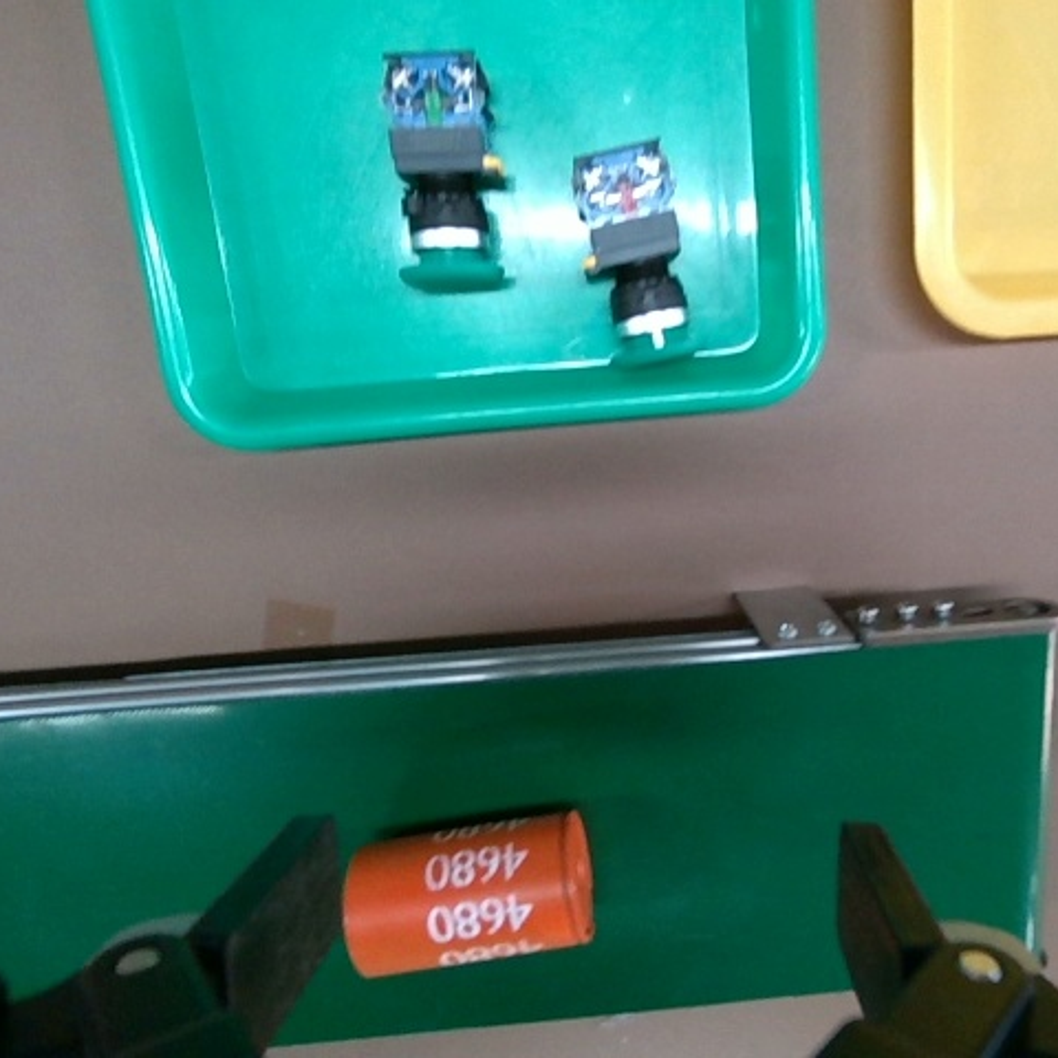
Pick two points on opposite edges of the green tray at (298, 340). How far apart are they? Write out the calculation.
True span ~ 24.9 cm
Opposite edges: (134, 226), (817, 200)
Span in pixels = sqrt((817 - 134)**2 + (226 - 200)**2) = 683 px
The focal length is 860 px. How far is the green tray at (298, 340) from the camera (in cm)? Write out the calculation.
Distance from the camera = focal length * true span / span in pixels = 860 * 24.9 / 683 = 31.4 cm
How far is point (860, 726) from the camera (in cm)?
32.0
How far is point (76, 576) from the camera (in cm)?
36.1
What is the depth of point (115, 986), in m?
0.10
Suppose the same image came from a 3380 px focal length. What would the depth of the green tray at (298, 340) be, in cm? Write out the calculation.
Distance from the camera = focal length * true span / span in pixels = 3380 * 24.9 / 683 = 123.2 cm
